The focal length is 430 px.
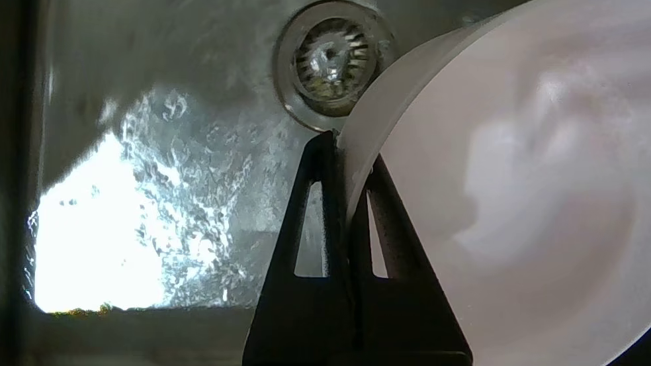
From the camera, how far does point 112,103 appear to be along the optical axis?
326 mm

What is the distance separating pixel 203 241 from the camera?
14.41 inches

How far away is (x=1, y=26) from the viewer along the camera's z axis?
26.5 centimetres

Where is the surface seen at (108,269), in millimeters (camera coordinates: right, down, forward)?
(-179, 71, 344)

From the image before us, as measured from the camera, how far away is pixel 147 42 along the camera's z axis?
1.069 ft

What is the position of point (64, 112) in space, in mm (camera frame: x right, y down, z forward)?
(-203, -55, 317)

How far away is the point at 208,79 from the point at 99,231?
152 mm

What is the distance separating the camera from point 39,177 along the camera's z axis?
0.318m

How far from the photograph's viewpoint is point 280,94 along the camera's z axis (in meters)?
0.368

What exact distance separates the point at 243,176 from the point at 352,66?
137mm

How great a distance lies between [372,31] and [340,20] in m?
0.032

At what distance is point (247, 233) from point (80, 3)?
0.225 metres

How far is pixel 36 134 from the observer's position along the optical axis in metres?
0.312

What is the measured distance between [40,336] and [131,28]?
256 mm

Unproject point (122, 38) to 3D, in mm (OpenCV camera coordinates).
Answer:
(-158, -113, 319)

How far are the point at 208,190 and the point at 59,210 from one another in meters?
0.117

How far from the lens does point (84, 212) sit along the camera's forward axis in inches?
13.07

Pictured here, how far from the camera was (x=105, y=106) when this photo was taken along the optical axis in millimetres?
325
